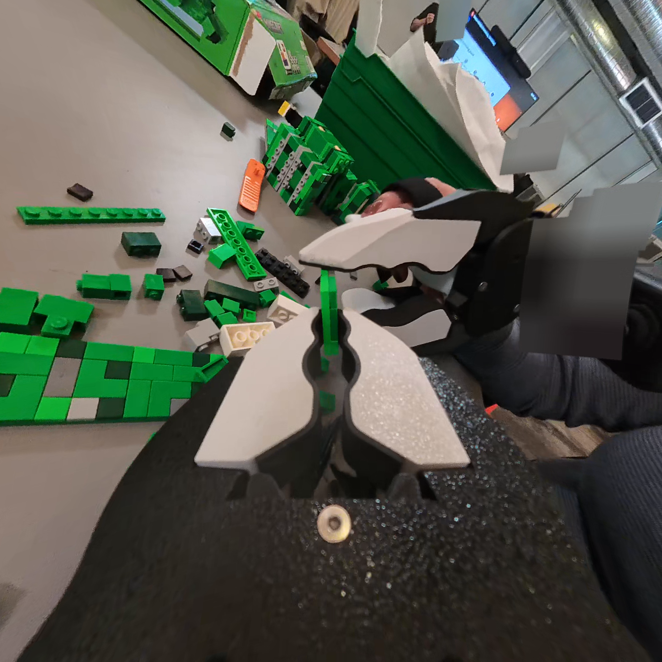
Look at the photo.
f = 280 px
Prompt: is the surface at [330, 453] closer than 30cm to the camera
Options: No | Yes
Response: Yes

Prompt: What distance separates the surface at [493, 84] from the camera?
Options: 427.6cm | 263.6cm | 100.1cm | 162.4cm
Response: 427.6cm

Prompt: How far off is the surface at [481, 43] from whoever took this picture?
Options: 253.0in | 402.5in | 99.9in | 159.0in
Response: 159.0in

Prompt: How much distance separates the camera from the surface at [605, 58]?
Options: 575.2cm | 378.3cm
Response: 378.3cm

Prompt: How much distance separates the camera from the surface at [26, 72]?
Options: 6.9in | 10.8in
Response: 6.9in

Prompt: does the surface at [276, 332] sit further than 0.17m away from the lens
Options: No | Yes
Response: No

